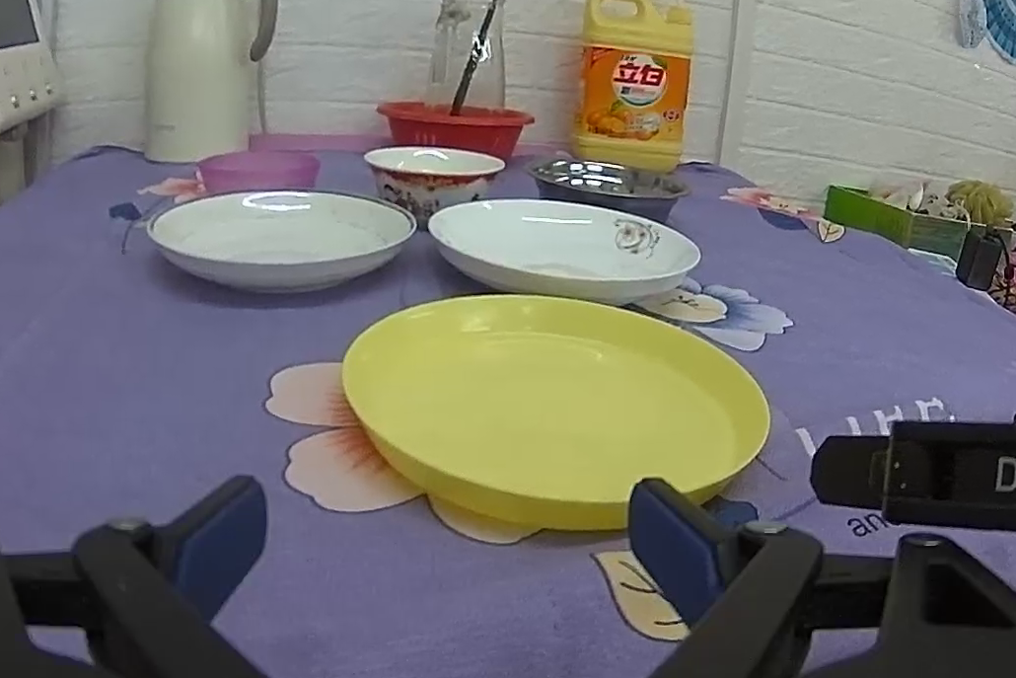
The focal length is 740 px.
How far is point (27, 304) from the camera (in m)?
0.380
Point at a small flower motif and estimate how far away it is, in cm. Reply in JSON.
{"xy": [728, 316], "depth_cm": 44.8}
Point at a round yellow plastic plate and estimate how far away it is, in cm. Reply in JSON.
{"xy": [526, 410], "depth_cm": 31.8}
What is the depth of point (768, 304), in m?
0.475
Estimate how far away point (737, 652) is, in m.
0.068
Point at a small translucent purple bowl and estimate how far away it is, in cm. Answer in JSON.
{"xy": [230, 178], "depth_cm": 53.8}
